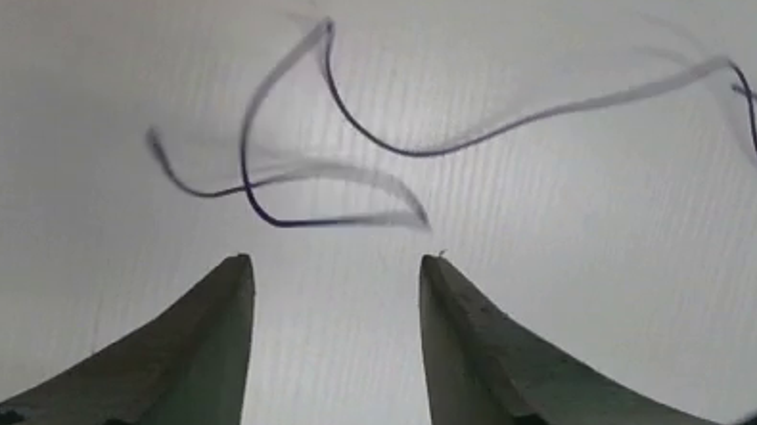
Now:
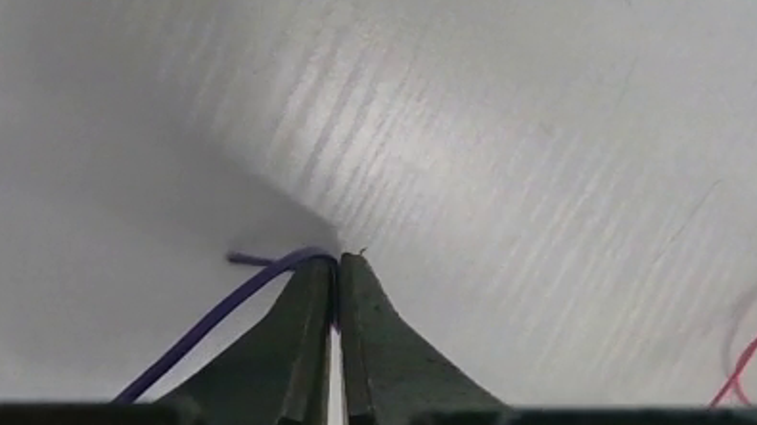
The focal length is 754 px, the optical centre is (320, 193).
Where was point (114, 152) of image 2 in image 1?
[567, 38]
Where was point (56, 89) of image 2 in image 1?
[541, 13]
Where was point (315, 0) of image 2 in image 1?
out of view
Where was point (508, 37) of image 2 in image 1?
out of view
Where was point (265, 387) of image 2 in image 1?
on the gripper
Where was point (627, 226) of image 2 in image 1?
out of view
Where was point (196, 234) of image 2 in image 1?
[606, 72]
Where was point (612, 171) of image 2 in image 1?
out of view
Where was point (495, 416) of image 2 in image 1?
on the gripper
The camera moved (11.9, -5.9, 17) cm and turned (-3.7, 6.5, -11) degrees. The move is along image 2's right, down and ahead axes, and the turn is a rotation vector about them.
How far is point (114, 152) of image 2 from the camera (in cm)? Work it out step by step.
In image 1: (567, 38)
Lens distortion: small
Corrected for the turn = (567, 38) rotated by (3.7, -6.5, 11) degrees = (507, 34)
Shift in x = 507 − 114 = 393 px
Pixels from centre = 507 − 320 = 187 px
Depth = (focal length × move right − pixels from centre × move ahead) / shift = (754 × 11.9 − 187 × 17) / 393 = (8972.6 − 3179) / 393 = 5793.6 / 393 = 14.7 cm
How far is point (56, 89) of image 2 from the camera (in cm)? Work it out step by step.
In image 1: (541, 13)
Lens distortion: small
Corrected for the turn = (541, 13) rotated by (3.7, -6.5, 11) degrees = (488, 4)
Shift in x = 488 − 56 = 432 px
Pixels from centre = 488 − 320 = 168 px
Depth = (focal length × move right − pixels from centre × move ahead) / shift = (754 × 11.9 − 168 × 17) / 432 = (8972.6 − 2856) / 432 = 6116.6 / 432 = 14.2 cm
